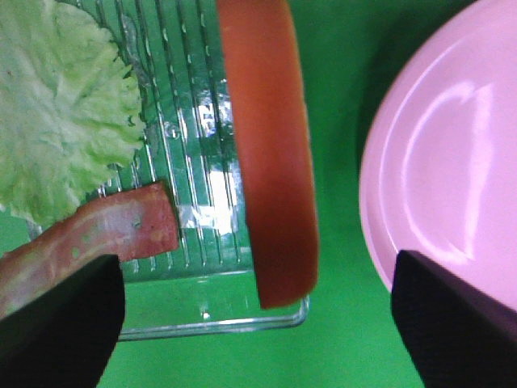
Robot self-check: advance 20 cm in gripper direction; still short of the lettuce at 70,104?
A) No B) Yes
A
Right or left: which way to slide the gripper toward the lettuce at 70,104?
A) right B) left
B
